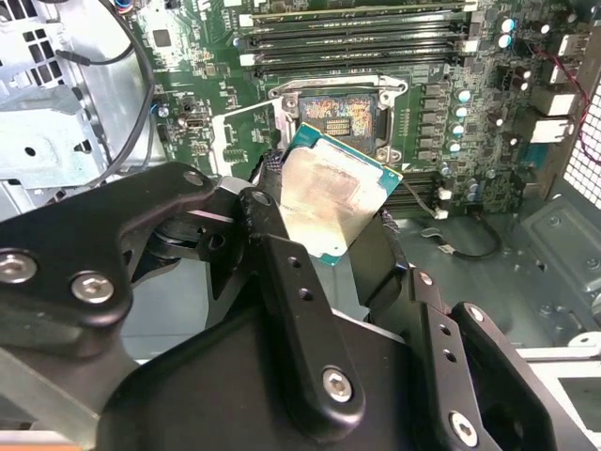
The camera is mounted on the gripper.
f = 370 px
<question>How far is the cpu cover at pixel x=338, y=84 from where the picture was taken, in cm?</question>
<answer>approximately 27.1 cm</answer>
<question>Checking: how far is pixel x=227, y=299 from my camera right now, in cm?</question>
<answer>approximately 9.9 cm</answer>
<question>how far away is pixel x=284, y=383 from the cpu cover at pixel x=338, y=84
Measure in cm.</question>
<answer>approximately 24.5 cm</answer>
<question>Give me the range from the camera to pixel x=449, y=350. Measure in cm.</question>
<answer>approximately 8.5 cm</answer>
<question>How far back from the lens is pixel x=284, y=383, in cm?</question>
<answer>approximately 6.5 cm</answer>
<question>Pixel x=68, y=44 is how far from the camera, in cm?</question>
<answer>approximately 27.1 cm</answer>
